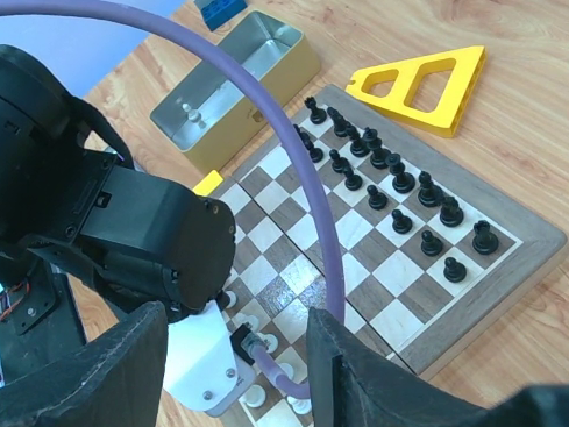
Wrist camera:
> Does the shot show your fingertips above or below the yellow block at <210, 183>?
In the shot, the fingertips are below the yellow block at <210, 183>.
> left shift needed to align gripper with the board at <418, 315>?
No
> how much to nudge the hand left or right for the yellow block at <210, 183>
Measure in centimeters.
Close to 4.4 cm to the left.
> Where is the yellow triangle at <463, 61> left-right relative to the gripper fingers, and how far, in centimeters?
Close to 20.1 cm to the right.
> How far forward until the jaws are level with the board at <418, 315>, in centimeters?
About 12.1 cm.
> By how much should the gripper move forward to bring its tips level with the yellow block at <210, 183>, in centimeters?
It's 33.0 cm.
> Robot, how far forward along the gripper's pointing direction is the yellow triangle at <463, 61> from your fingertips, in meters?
It's 0.358 m.
